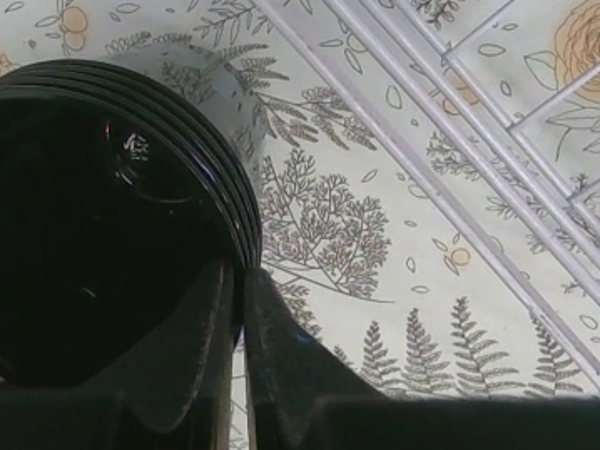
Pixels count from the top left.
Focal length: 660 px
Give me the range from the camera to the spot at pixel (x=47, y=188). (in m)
0.19 meters.
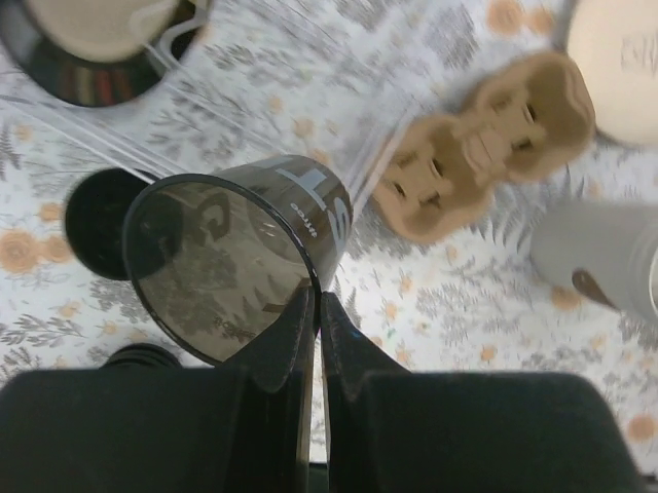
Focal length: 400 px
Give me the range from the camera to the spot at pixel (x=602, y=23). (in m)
0.42 meters.
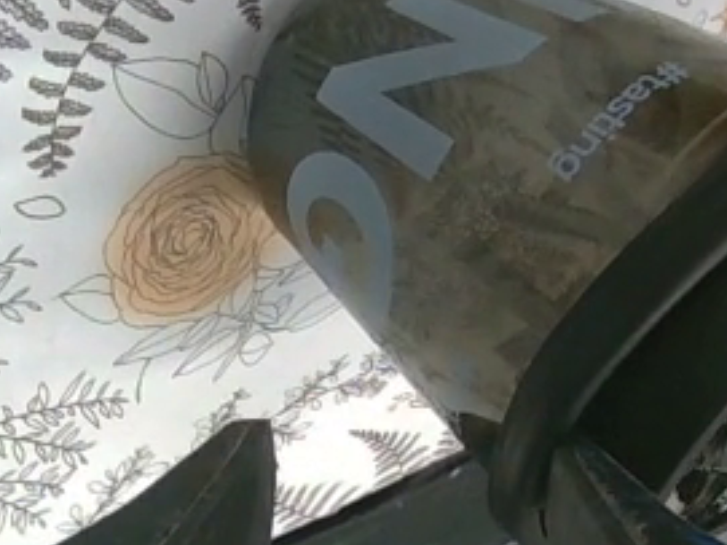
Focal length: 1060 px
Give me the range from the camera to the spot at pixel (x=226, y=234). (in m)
0.22 meters.
